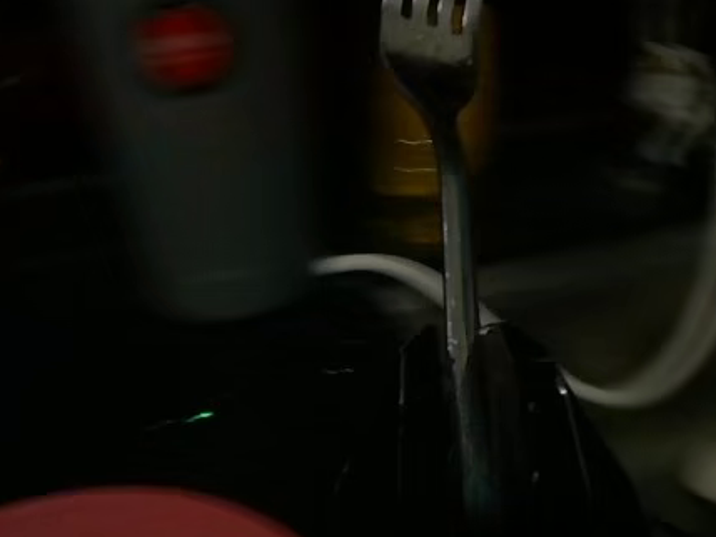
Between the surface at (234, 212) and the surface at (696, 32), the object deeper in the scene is the surface at (696, 32).
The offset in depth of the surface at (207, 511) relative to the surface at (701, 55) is -26cm.
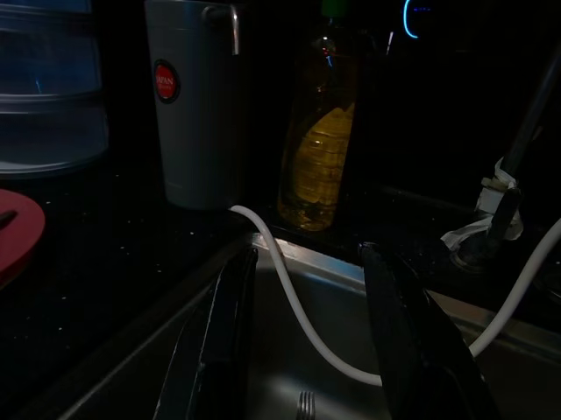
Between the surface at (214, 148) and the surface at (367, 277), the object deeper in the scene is the surface at (214, 148).
